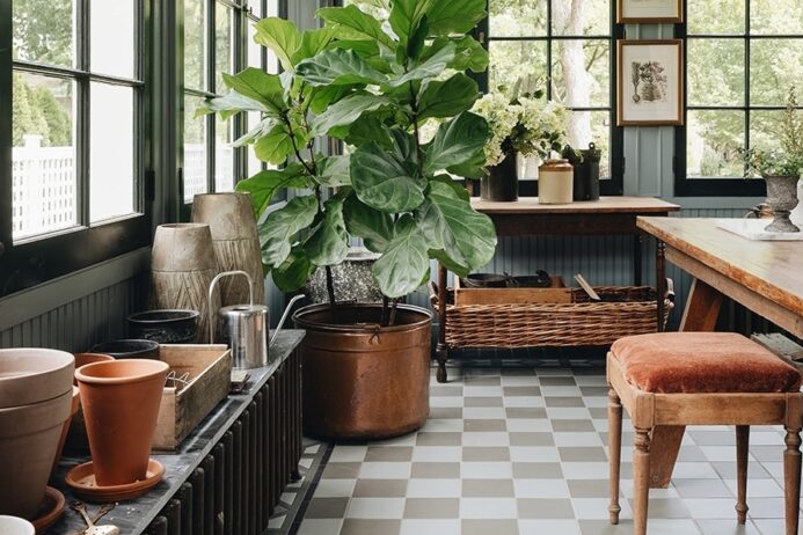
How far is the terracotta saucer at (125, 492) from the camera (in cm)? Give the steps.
Opposite edges: (65, 484), (164, 479)
Actual size: about 17.4 cm
Apparent size = sqrt((164 - 65)^2 + (484 - 479)^2) = 99 px
Focal length: about 950 px
Distance from the camera = focal length * actual size / apparent size = 950 * 17.4 / 99 = 167.0 cm
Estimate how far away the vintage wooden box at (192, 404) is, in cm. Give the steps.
Opposite edges: (181, 344), (174, 451)
Actual size: about 24.3 cm
Apparent size = sqrt((181 - 174)^2 + (451 - 344)^2) = 107 px
Distance from the camera = focal length * actual size / apparent size = 950 * 24.3 / 107 = 215.7 cm
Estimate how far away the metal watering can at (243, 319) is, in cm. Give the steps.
Opposite edges: (232, 270), (244, 372)
Actual size: about 29.1 cm
Apparent size = sqrt((244 - 232)^2 + (372 - 270)^2) = 103 px
Distance from the camera = focal length * actual size / apparent size = 950 * 29.1 / 103 = 268.4 cm
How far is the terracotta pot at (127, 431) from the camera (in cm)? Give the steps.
Opposite edges: (121, 359), (121, 487)
Actual size: about 22.5 cm
Apparent size = 487 - 359 = 128 px
Distance from the camera = focal length * actual size / apparent size = 950 * 22.5 / 128 = 167.0 cm
